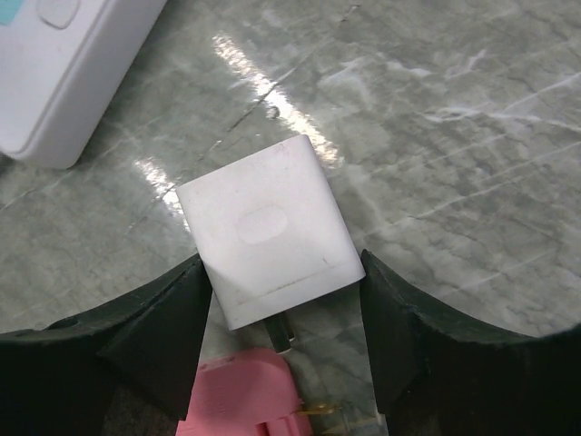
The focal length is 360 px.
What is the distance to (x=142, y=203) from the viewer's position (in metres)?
0.164

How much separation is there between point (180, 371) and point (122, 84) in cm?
13.2

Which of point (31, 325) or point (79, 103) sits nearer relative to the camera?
point (79, 103)

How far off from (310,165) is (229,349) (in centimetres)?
8.9

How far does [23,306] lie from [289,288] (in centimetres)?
13.8

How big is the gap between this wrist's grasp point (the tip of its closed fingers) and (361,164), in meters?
0.052

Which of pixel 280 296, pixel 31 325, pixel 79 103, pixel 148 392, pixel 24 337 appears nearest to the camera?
pixel 24 337

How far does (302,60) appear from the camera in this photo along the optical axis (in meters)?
0.158

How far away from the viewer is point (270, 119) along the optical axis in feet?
0.520

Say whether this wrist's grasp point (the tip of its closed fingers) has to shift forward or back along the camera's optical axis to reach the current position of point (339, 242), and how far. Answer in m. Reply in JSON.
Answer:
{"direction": "back", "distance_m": 0.024}

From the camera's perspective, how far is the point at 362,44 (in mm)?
155

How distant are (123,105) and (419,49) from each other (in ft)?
0.449

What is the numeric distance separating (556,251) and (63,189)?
0.221 meters

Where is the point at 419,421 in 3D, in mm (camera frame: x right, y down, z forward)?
(26, 44, 75)

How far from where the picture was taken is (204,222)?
0.424 feet

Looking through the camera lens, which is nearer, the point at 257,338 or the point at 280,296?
the point at 280,296

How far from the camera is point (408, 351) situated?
0.263 feet

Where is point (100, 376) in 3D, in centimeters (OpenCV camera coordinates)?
(-3.7, 3.0, 6.6)

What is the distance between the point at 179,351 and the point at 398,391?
0.064 m

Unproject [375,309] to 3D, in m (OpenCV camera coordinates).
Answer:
(0.025, 0.030, 0.115)

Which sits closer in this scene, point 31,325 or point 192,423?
point 192,423

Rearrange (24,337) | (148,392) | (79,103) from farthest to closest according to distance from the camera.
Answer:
(79,103)
(148,392)
(24,337)

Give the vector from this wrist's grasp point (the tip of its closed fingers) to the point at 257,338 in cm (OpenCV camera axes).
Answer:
(-1.2, 3.5, 0.7)

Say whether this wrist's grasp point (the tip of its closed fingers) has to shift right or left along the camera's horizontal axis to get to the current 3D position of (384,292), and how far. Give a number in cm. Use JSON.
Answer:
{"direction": "right", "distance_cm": 3.0}

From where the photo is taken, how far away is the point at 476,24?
0.150 m

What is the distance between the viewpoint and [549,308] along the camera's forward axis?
14.4cm

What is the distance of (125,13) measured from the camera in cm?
14.5
